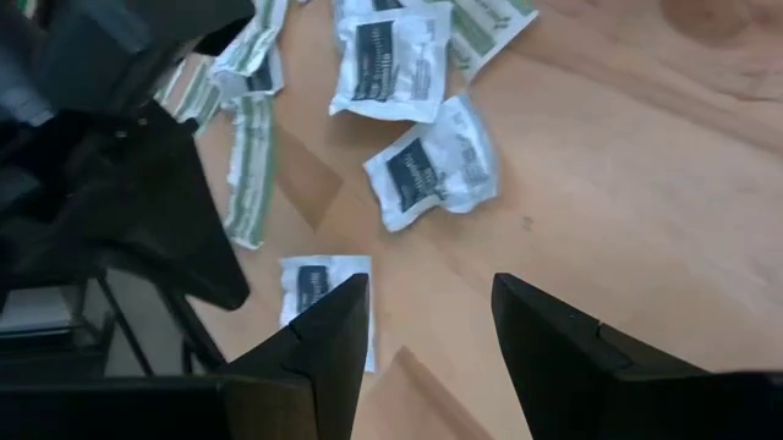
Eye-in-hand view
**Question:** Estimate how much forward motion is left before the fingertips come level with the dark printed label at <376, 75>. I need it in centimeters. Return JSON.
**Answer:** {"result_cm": 9.5}

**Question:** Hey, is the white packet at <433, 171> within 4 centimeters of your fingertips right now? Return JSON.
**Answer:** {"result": false}

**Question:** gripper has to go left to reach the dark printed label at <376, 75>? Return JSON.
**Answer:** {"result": true}

